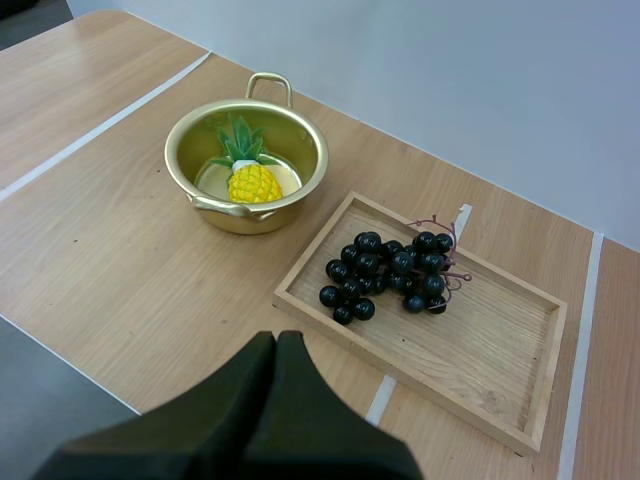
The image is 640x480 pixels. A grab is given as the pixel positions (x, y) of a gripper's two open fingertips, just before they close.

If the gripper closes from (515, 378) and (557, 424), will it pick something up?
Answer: Yes

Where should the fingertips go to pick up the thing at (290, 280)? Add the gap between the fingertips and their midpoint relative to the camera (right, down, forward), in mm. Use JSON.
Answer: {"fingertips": [[383, 394], [403, 343]], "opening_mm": 52, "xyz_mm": [64, 113, 350]}

